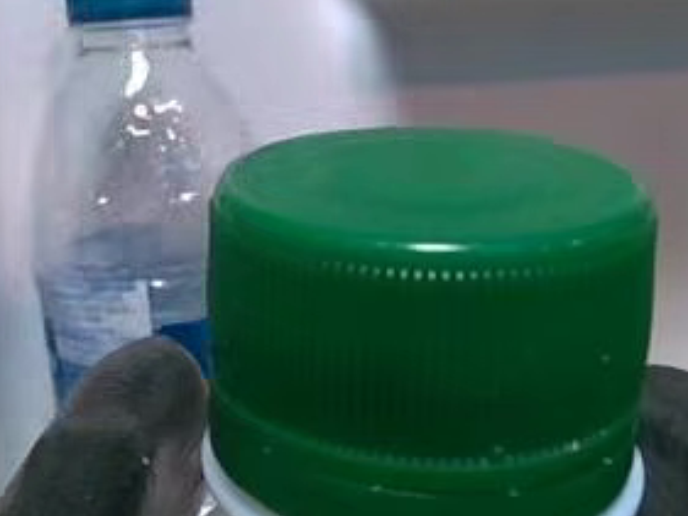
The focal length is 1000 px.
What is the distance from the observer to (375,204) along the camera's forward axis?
0.07 metres

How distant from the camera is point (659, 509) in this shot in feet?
0.24

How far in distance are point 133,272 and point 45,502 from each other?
20.6cm

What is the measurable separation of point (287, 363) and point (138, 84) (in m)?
0.21

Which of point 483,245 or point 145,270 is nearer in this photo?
point 483,245

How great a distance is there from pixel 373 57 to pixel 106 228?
9.6cm

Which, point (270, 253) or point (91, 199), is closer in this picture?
point (270, 253)

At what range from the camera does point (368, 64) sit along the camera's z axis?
0.30 metres

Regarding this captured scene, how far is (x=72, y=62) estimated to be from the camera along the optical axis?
267 millimetres

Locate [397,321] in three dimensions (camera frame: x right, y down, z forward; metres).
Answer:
(0.003, 0.004, 0.060)

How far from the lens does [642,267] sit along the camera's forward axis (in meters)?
0.07

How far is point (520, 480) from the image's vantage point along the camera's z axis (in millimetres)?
64

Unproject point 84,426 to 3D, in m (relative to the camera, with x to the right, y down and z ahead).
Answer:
(-0.020, 0.013, 0.075)

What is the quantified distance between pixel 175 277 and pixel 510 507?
0.21 metres

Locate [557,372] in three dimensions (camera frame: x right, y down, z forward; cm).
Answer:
(1.3, 0.7, 6.3)

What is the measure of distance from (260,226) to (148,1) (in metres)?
0.21

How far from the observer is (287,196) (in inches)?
2.68

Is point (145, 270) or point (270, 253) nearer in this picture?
point (270, 253)

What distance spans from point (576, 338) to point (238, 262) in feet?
0.07

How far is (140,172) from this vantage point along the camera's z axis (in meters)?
0.27

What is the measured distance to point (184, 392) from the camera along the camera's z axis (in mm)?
82
